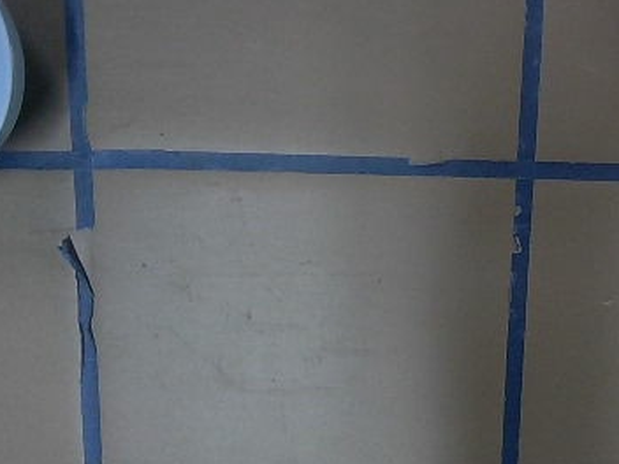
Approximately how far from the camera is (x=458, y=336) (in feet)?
1.491

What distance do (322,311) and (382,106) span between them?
0.389 ft

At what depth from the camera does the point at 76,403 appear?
0.480 m

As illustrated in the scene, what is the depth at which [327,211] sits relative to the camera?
0.453 meters

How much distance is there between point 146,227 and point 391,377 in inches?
6.26

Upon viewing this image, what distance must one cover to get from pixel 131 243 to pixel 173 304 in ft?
0.133

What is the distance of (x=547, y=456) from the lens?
18.02 inches

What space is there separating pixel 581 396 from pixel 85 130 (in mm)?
312

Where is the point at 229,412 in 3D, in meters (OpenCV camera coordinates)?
(-0.046, 0.103, 0.472)

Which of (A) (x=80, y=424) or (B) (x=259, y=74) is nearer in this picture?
(B) (x=259, y=74)

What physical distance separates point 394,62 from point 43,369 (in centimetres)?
26.1

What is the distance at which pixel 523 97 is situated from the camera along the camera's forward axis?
1.428ft

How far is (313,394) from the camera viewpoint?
18.35 inches

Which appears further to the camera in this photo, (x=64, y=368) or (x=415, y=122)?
(x=64, y=368)

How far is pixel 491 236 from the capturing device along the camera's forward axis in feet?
1.462

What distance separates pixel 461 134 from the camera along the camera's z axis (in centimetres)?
44.1

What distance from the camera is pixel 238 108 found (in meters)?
0.451

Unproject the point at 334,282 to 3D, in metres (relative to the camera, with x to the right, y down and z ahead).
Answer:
(0.014, 0.028, 0.457)

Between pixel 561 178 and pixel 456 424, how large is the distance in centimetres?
15.3

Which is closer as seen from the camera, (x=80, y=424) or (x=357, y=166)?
(x=357, y=166)

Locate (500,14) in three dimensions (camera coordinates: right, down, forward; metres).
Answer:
(0.101, -0.116, 0.431)
